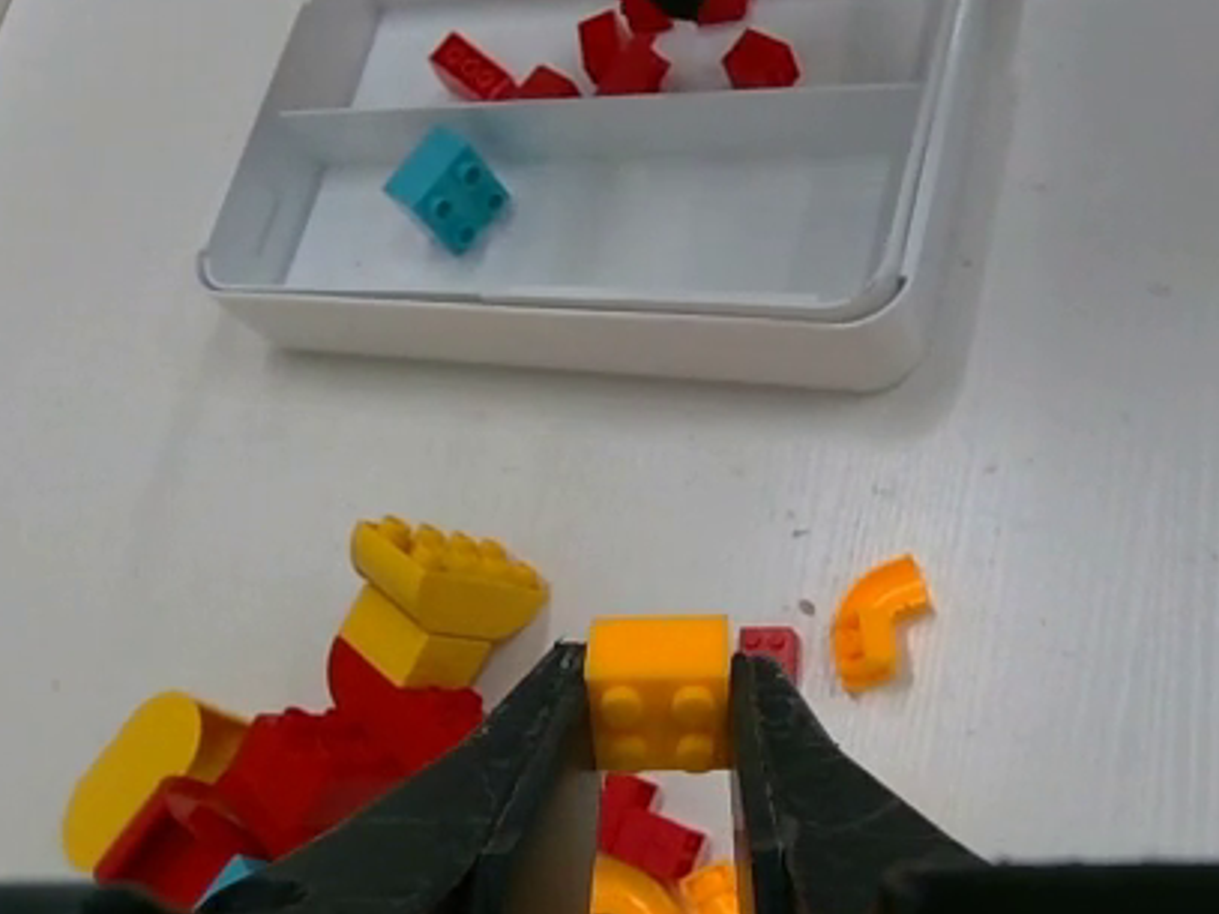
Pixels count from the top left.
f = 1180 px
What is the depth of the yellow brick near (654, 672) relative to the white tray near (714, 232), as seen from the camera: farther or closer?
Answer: closer
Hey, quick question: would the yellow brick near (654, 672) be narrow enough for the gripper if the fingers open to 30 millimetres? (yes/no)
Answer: yes
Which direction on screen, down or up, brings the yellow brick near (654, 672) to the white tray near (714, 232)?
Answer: up
